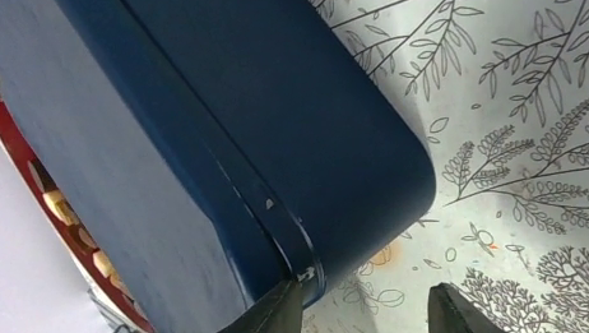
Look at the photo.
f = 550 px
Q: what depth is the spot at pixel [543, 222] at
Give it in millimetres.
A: 148 millimetres
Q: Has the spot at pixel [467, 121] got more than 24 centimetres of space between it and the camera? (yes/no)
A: No
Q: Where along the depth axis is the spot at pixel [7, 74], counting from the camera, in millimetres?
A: 285 millimetres
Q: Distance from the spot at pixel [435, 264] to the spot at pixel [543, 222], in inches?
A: 2 inches
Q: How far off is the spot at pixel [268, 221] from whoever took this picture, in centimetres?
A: 15 centimetres
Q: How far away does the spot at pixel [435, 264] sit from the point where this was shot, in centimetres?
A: 20 centimetres
